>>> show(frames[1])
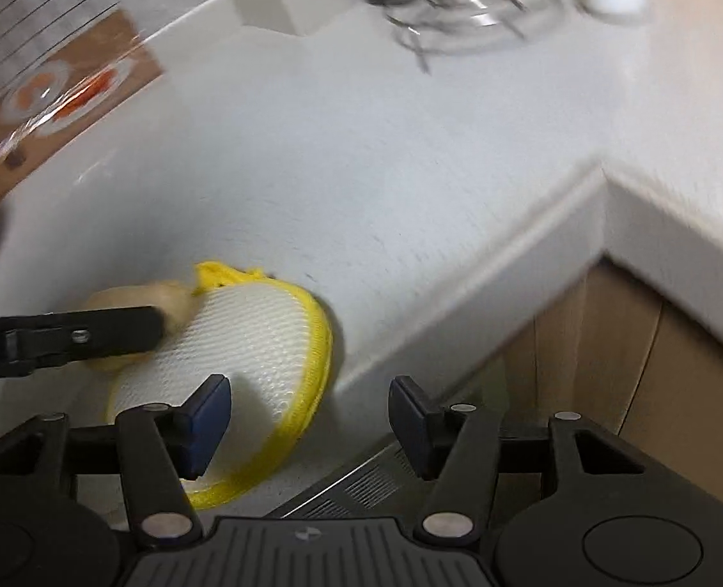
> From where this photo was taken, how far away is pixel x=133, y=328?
around 187mm
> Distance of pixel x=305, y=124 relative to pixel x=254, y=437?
around 247mm
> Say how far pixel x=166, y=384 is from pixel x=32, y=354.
around 59mm
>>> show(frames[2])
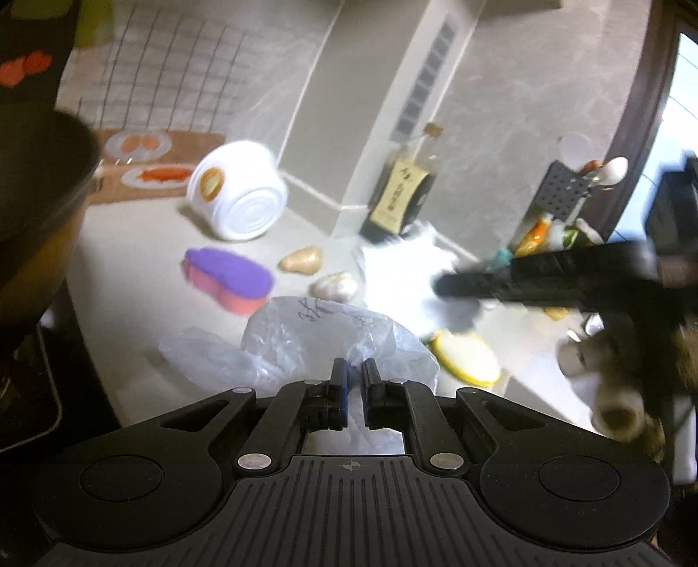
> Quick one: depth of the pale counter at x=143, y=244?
around 357mm
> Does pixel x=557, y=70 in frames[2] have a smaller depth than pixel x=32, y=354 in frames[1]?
nope
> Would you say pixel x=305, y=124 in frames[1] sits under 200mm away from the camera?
nope
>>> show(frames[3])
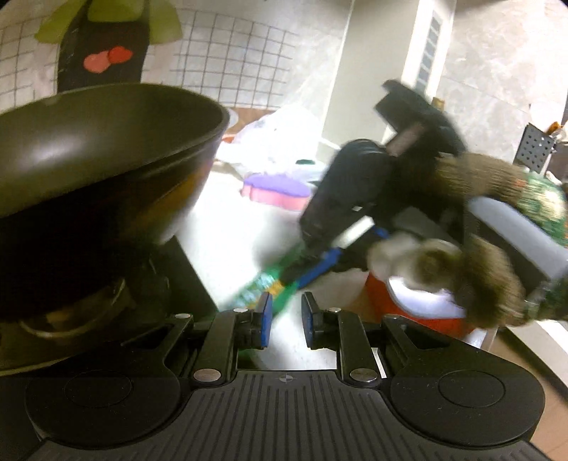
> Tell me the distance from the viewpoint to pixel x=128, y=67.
around 322mm
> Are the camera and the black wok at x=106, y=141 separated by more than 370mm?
nope
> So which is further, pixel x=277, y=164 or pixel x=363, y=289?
pixel x=277, y=164
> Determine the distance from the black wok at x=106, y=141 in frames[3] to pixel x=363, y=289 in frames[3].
around 353mm
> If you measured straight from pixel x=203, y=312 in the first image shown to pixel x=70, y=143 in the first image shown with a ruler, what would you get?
around 518mm
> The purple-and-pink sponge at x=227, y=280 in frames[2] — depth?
around 325mm
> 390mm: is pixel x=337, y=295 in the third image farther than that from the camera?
nope
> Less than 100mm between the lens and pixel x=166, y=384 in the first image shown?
nope
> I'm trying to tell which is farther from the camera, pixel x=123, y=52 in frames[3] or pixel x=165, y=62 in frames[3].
pixel x=165, y=62 in frames[3]
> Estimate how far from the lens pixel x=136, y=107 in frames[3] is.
around 247mm
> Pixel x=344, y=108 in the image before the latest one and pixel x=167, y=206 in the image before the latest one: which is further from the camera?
pixel x=344, y=108 in the image before the latest one
